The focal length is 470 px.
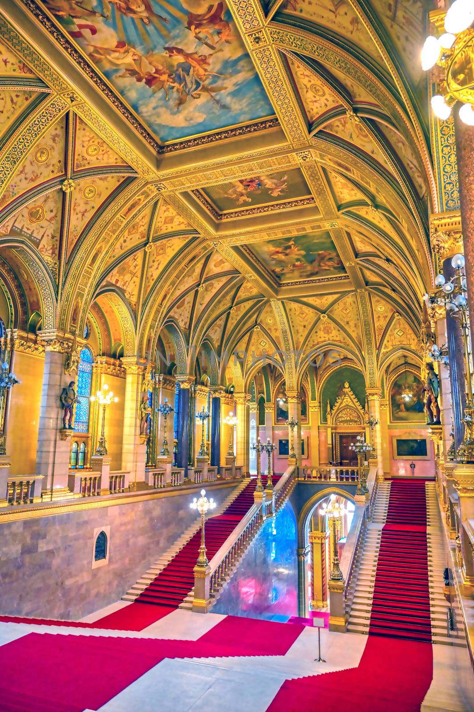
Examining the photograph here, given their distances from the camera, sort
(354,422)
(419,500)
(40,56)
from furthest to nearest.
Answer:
(354,422)
(419,500)
(40,56)

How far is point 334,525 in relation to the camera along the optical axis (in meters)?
13.5

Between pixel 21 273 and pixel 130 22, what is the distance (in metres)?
7.93

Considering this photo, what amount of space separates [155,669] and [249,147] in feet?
35.4

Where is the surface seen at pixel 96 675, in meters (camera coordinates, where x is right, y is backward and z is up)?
(-1.39, -4.67, -3.18)

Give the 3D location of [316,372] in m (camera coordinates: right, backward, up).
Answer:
(4.93, -29.11, -1.01)

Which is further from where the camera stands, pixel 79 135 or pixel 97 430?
pixel 97 430

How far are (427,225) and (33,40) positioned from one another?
26.4 ft

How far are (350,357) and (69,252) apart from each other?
54.8 feet

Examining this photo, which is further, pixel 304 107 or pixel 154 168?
pixel 154 168

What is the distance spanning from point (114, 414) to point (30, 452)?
4.16m

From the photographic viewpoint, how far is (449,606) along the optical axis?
11555mm

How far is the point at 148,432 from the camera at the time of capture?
17984mm

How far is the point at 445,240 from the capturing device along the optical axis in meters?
6.79

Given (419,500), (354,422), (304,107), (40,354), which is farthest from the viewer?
(354,422)

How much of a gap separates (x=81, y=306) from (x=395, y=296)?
11.9 m

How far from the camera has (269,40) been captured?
8.56 metres

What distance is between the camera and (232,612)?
14500 mm

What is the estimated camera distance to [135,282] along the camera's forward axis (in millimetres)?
16312

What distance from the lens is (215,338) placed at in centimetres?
2334

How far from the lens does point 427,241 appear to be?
9.16 m

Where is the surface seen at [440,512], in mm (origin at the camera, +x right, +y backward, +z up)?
(7167, -16562, -5512)

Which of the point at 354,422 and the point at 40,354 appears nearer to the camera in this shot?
the point at 40,354
